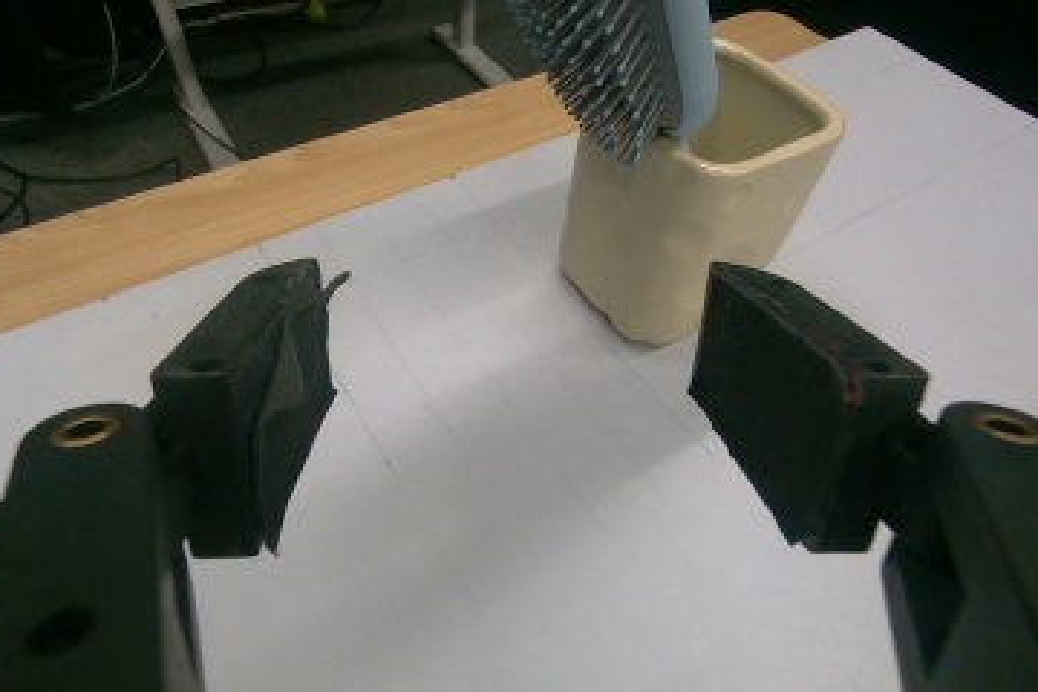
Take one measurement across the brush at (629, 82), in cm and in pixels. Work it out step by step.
True span ≈ 5.4 cm
Opposite edges: (552, 82), (716, 82)
Apparent span = 716 - 552 = 164 px
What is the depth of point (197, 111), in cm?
145.3
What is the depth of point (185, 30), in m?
1.726
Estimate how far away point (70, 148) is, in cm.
142.6
